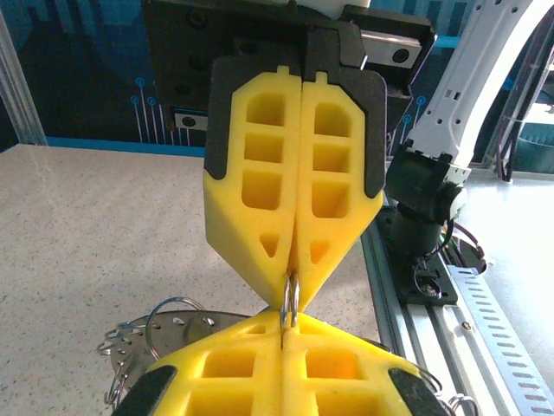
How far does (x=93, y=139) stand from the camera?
77.2 cm

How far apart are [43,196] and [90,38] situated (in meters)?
0.330

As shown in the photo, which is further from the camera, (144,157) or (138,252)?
(144,157)

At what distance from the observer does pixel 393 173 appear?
405 mm

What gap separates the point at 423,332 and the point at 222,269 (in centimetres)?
24.3

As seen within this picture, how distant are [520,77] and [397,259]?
452 millimetres

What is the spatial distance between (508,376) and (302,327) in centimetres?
35.1

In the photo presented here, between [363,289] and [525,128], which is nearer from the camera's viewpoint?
[363,289]

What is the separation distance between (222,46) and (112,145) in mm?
737

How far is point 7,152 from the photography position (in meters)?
0.682

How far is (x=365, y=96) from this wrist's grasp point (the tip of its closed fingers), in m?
0.072

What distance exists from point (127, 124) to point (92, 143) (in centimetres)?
9.7

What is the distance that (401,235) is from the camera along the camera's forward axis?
438mm

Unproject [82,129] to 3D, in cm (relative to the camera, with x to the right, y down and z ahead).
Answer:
(-44.3, -17.8, 76.2)

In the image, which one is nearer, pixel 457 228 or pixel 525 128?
pixel 457 228

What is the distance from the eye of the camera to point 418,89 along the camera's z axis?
0.642m

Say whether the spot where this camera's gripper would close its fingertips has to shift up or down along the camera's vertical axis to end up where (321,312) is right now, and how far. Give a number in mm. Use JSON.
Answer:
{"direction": "down", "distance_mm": 84}

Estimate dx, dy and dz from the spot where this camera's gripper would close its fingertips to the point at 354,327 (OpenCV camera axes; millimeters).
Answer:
(83, 95, 271)

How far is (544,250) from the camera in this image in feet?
1.601

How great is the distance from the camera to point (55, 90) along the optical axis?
28.17 inches

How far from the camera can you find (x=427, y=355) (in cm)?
33.8

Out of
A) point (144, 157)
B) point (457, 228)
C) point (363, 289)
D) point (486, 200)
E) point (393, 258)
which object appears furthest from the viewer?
point (144, 157)

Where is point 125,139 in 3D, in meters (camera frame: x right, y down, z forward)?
(-0.345, -0.156, 0.766)

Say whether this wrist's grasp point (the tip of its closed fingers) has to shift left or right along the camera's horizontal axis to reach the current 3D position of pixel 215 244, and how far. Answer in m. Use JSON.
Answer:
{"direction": "left", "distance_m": 0.020}

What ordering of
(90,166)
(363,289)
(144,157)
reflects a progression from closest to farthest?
(363,289), (90,166), (144,157)

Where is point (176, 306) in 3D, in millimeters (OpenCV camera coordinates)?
(-113, 110, 376)

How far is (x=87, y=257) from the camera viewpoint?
0.436m
